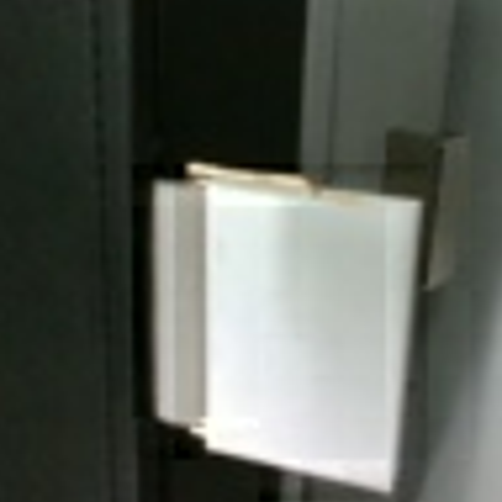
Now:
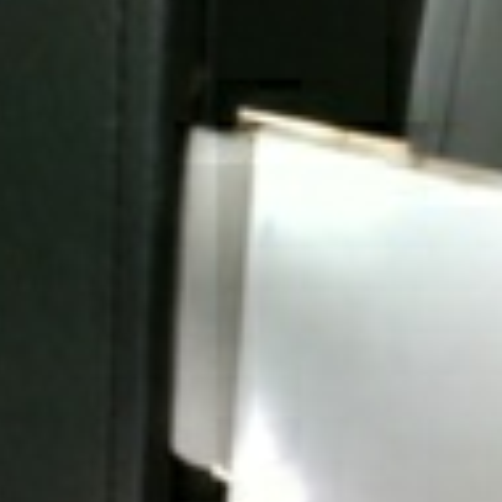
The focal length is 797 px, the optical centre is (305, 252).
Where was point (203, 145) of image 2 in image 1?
[164, 192]
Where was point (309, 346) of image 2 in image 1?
[256, 326]
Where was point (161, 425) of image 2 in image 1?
[147, 401]
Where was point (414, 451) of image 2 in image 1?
[335, 388]
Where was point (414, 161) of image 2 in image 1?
[314, 191]
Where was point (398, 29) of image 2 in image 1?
[292, 88]
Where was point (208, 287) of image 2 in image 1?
[177, 294]
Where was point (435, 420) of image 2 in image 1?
[347, 365]
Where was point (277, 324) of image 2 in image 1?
[232, 314]
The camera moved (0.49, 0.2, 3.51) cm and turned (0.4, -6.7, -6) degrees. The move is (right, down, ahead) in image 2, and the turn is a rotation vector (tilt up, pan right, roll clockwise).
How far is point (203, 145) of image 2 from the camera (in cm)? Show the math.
In image 1: (164, 192)
Lens distortion: small
With the camera's turn undone = (164, 192) rotated by (-0.4, 6.7, 6) degrees = (265, 189)
Parallax in x = 265 - 203 = 62 px
Pixels from centre = 265 - 305 = -40 px
Depth = (focal length × move right - pixels from centre × move ahead) / parallax = (797 × 0.49 - (-40) × 3.51) / 62 = (390.53 - (-140.4)) / 62 = 530.93 / 62 = 8.6 cm
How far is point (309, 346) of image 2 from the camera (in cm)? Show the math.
In image 1: (256, 326)
Lens distortion: small
With the camera's turn undone = (256, 326) rotated by (-0.4, 6.7, 6) degrees = (341, 331)
Parallax in x = 341 - 309 = 32 px
Pixels from centre = 341 - 305 = 36 px
Depth = (focal length × move right - pixels from centre × move ahead) / parallax = (797 × 0.49 - 36 × 3.51) / 32 = (390.53 - 126.36) / 32 = 264.17 / 32 = 8.3 cm
